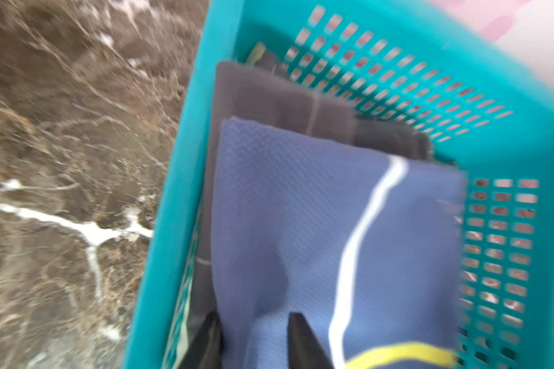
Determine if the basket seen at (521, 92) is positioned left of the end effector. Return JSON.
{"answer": false}

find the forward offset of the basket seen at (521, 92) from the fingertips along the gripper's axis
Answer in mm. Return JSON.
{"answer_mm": 95}

